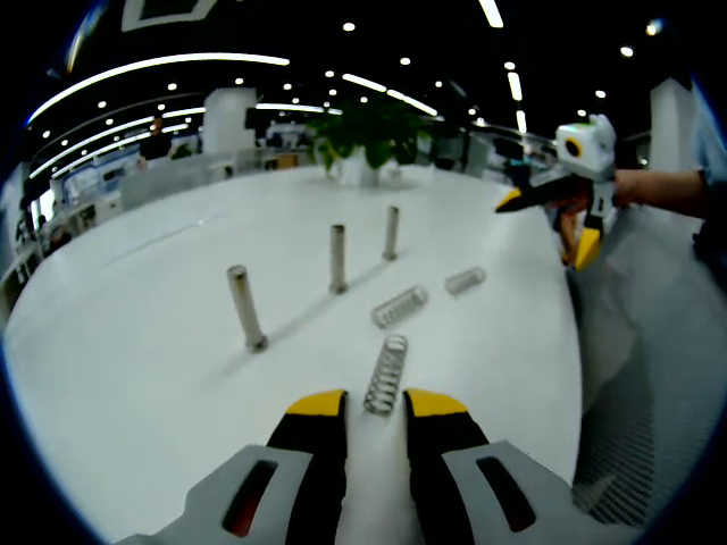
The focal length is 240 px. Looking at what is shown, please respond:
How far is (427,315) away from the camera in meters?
0.19

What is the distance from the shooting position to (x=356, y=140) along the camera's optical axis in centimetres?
56.5

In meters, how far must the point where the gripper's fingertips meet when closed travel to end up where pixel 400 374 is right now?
0.02

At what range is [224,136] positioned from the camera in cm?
334.1

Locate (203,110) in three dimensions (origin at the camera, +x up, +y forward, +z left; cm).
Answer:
(338.6, 309.8, 337.3)

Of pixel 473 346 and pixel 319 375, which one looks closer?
pixel 319 375

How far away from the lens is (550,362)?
138 mm

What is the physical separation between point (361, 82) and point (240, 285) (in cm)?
567.6

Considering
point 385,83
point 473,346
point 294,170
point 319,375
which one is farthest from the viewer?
point 385,83

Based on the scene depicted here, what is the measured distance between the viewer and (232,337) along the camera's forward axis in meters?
0.15

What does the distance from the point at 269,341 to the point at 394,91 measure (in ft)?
19.03

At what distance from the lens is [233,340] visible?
0.480 ft

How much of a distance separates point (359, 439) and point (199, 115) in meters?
5.78

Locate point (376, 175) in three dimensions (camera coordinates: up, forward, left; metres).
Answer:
(0.312, 0.689, -0.019)

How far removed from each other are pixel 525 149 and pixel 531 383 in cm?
577.3

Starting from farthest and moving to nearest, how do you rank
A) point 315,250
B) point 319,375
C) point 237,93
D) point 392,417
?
point 237,93
point 315,250
point 319,375
point 392,417

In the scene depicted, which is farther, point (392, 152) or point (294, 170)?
point (294, 170)

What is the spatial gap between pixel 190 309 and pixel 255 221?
0.23 meters

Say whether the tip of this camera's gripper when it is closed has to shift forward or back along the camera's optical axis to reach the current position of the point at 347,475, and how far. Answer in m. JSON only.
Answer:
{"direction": "back", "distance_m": 0.034}

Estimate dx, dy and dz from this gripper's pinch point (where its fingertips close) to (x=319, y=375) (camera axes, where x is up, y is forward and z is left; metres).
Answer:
(0.001, 0.016, 0.033)

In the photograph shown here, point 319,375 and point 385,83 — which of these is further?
point 385,83

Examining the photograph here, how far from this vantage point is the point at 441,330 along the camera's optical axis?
0.17 m

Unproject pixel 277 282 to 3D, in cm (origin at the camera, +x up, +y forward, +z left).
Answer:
(-0.4, 21.4, 8.7)

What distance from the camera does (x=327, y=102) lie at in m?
4.58

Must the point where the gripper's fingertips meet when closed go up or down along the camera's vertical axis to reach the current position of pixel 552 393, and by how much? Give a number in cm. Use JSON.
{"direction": "down", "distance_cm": 2.0}

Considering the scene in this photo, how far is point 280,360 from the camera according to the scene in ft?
0.45

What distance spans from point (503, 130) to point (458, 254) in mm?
5632
